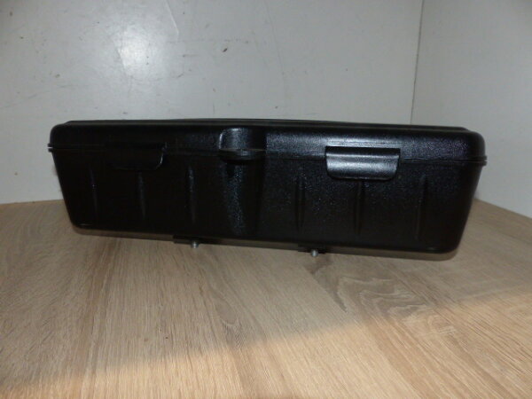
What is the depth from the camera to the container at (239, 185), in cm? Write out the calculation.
Edges: (56, 174), (474, 193)
True size across the view ~ 45.8 cm
Size in pixels = sqrt((474 - 56)**2 + (193 - 174)**2) = 418 px
Focal length ~ 400 px
Distance from the camera = focal length * true size / size in pixels = 400 * 45.8 / 418 = 43.8 cm
